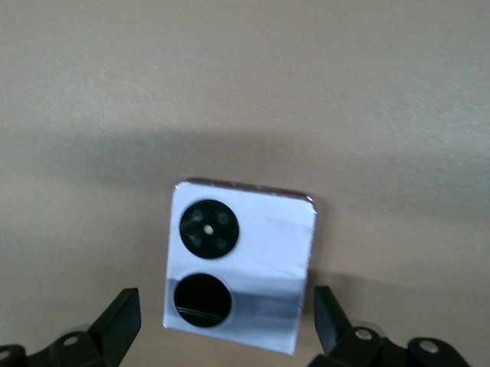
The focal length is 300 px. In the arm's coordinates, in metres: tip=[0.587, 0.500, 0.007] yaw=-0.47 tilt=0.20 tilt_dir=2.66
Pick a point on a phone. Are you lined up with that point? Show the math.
Phone: at (241, 264)
Spot straight below the gripper: (227, 292)
Error right in the image ≈ 0.010 m
Error up in the image ≈ 0.020 m
Image right, in the arm's axes = (cos(yaw), sin(yaw)) = (cos(-0.47), sin(-0.47)) = (0.892, -0.453)
Image up, in the arm's axes = (-sin(yaw), cos(yaw)) = (0.453, 0.892)
Move = error right * image right + error up * image up = 0.010 * (0.892, -0.453) + 0.020 * (0.453, 0.892) = (0.018, 0.013) m
Target = tip + move = (0.587, 0.500) + (0.018, 0.013) = (0.605, 0.513) m
Distance to move = sqrt(0.018^2 + 0.013^2) = 0.022 m
Lined up (within 0.02 m)? 0.022 >= 0.02, so no
